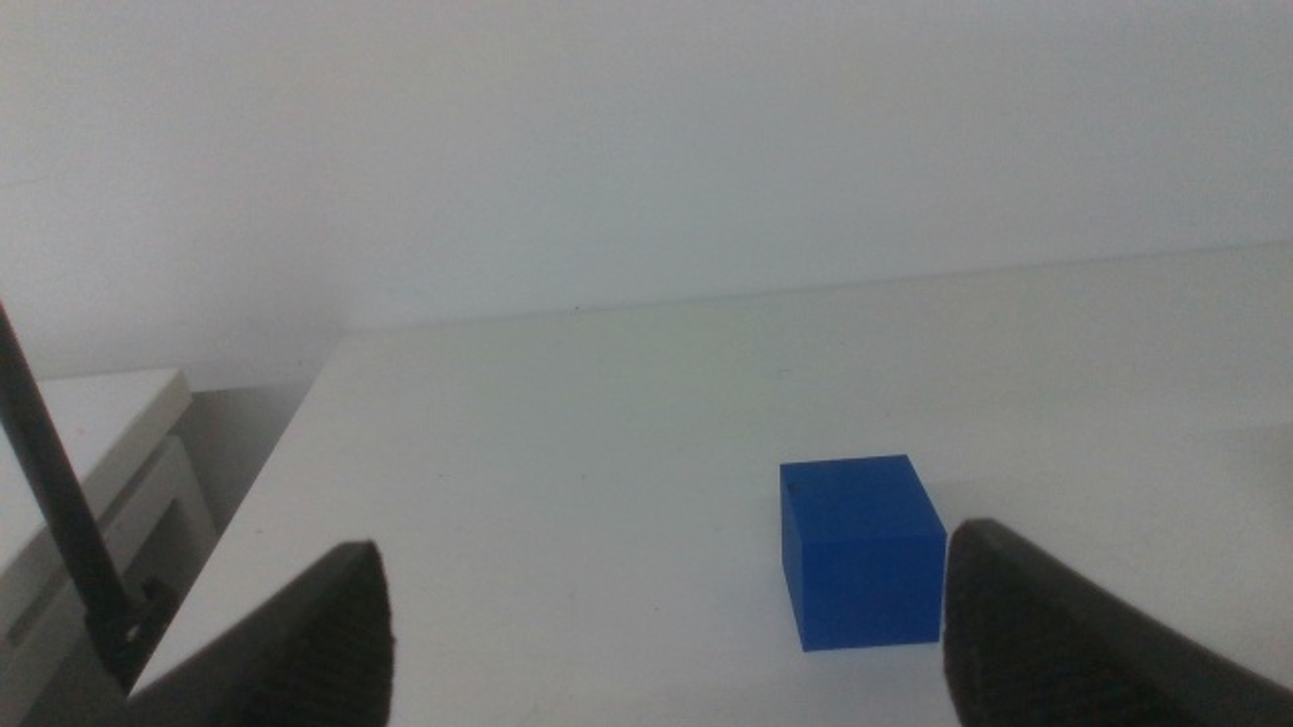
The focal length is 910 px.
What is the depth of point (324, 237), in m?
0.63
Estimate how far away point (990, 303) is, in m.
0.61
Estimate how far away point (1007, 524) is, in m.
0.40
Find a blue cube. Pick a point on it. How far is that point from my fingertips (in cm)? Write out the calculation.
Where the fingertips would meet: at (676, 602), depth ≈ 11.9 cm
Blue cube: at (861, 550), depth ≈ 32.6 cm
Forward = object depth - fingertip depth = 32.6 - 11.9 = 20.7 cm
Right of the fingertips ≈ 7.3 cm
Down from the fingertips ≈ 3.5 cm
Total distance = √(forward² + right² + down²) = √(20.7² + 7.3² + 3.5²) = 22.2 cm
